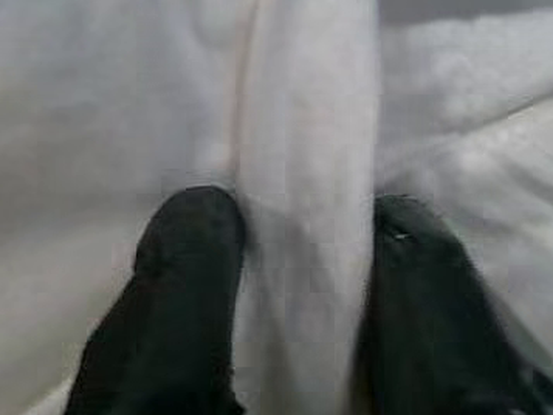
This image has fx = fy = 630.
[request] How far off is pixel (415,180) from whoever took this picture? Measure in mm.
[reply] Approximately 99 millimeters.
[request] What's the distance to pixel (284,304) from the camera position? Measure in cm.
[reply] 8.4 centimeters, roughly.
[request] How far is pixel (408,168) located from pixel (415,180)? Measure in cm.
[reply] 0.2 centimeters
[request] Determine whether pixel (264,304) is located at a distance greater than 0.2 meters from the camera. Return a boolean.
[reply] False
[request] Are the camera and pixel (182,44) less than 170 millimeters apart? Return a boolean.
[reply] True
